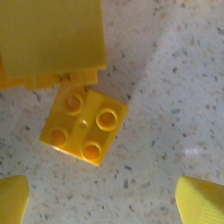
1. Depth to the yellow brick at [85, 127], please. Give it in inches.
3.3 inches
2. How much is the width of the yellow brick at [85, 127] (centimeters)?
3.0 centimeters
